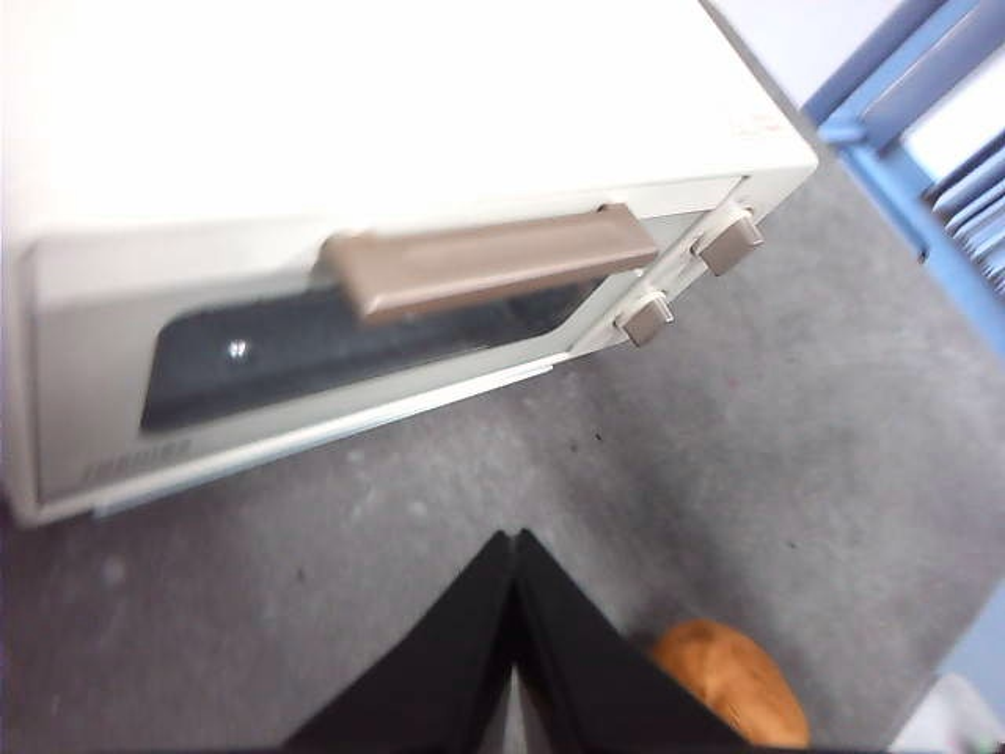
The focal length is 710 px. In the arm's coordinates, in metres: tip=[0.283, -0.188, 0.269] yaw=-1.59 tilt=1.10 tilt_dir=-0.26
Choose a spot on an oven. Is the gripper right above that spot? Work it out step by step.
Oven: pixel (363, 128)
Going straight down, the gripper lands: below the picture
Gap right in the picture: about -0.039 m
Gap up in the picture: about 0.142 m
Picture right, in the arm's axes = (cos(yaw), sin(yaw)) = (cos(-1.59), sin(-1.59)) = (-0.019, -1.000)
Picture up, in the arm's axes = (-sin(yaw), cos(yaw)) = (1.000, -0.019)
Move = gap right * picture right + gap up * picture up = -0.039 * (-0.019, -1.000) + 0.142 * (1.000, -0.019) = (0.143, 0.036) m
Target = tip + move = (0.283, -0.188) + (0.143, 0.036) = (0.426, -0.152) m
Length of the move = sqrt(0.143^2 + 0.036^2) = 0.147 m
Lined up (within 0.02 m)? 0.147 >= 0.02, so no
